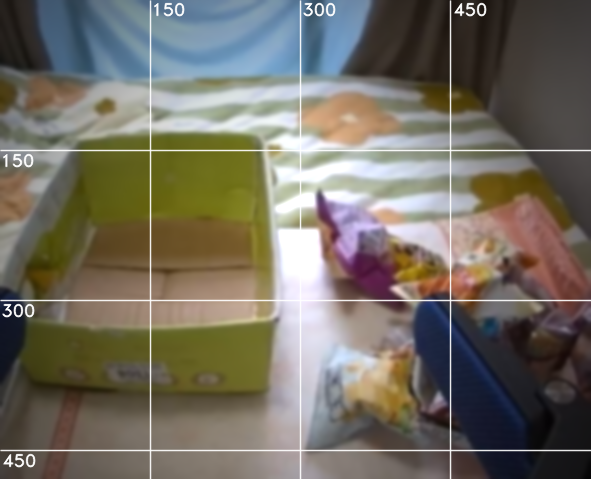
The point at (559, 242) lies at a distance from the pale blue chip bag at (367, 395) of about 39 centimetres.
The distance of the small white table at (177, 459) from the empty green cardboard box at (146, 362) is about 10 centimetres.
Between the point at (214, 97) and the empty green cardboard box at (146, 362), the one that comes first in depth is the empty green cardboard box at (146, 362).
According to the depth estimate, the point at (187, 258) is 55 centimetres from the camera.
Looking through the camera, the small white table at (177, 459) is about 37 centimetres away.
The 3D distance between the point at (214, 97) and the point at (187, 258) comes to 83 centimetres.
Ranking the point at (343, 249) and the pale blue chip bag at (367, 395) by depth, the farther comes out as the point at (343, 249).
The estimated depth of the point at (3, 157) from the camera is 94 centimetres.
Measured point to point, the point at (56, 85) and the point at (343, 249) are 117 centimetres apart.
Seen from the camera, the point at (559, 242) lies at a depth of 58 centimetres.
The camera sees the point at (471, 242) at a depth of 62 centimetres.
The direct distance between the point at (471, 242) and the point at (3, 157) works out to 102 centimetres.
